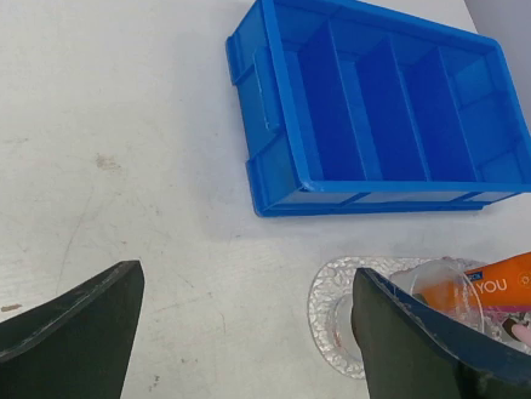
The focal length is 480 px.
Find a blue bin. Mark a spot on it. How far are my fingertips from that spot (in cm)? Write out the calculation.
Where the fingertips would meet: at (245, 276), depth ≈ 14.9 cm
Blue bin: at (378, 109), depth ≈ 52.6 cm
Ahead = object depth − fingertip depth = 52.6 − 14.9 = 37.7 cm
Right of the fingertips ≈ 13.4 cm
Down from the fingertips ≈ -14.0 cm
Straight-line distance = √(ahead² + right² + down²) = √(37.7² + 13.4² + (-14.0)²) = 42.4 cm
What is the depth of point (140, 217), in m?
0.38
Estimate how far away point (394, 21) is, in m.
0.49
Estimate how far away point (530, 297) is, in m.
0.38
